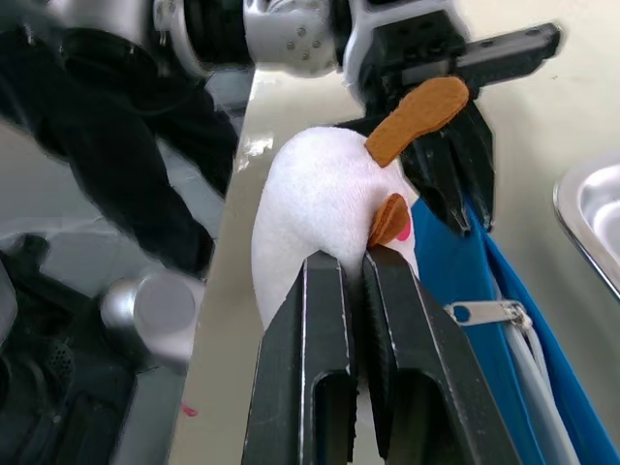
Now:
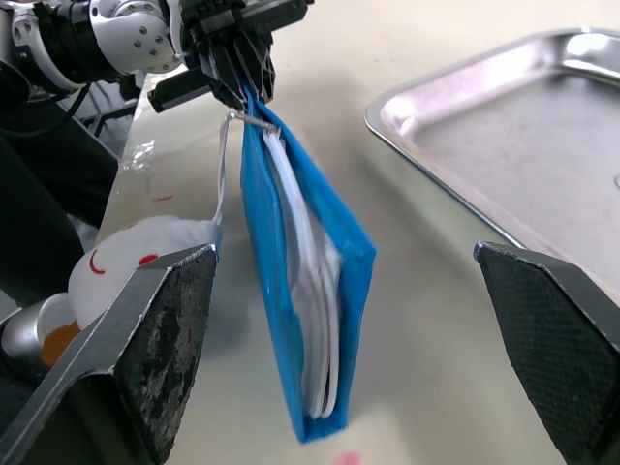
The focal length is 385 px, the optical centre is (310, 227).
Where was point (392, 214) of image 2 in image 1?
[580, 366]
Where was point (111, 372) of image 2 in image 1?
on the gripper
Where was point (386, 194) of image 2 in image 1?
[570, 325]
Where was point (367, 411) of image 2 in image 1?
out of view
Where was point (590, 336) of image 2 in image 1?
on the gripper
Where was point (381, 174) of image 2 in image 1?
[564, 288]
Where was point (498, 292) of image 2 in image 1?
on the gripper
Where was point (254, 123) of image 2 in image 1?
moved
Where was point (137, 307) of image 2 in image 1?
on the gripper
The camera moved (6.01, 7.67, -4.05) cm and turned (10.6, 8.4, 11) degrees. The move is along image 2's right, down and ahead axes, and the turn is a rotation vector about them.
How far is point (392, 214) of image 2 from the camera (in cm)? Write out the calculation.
Same point in image 1: (580, 366)
Lens distortion: small
Corrected for the turn = (580, 366) rotated by (-10.6, -8.4, -11) degrees = (546, 385)
Disparity in y = 385 - 214 = 171 px
Pixels from centre = 385 - 227 = 158 px
Depth = (focal length * move down - pixels from centre * move ahead) / disparity = (385 * 7.67 - 158 * (-4.05)) / 171 = (2952.95 - (-639.9)) / 171 = 3592.85 / 171 = 21.0 cm
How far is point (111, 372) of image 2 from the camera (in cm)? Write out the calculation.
Same point in image 1: it moves with the camera, so can't triangulate
Depth ≈ 5.5 cm
